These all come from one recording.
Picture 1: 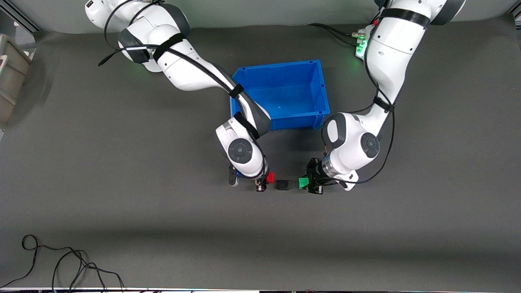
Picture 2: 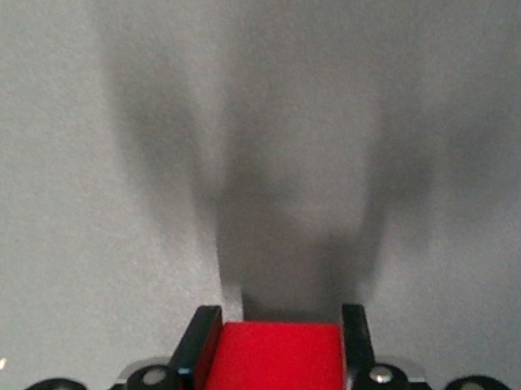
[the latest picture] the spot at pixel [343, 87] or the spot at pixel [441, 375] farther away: the spot at pixel [441, 375]
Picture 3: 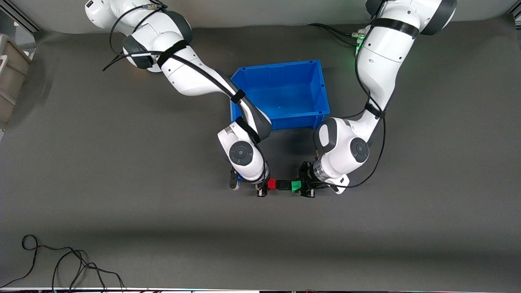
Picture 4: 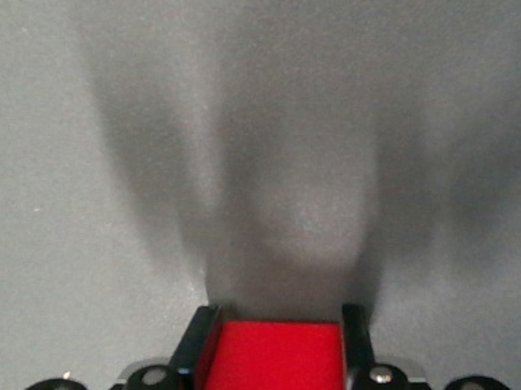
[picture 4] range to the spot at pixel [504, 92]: 129 millimeters
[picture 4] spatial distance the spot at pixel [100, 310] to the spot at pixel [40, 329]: 22 millimeters
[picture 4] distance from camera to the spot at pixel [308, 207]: 146 millimeters
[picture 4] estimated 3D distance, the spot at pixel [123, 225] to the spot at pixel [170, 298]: 27 millimeters
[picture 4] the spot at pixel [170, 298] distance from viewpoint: 162 millimeters
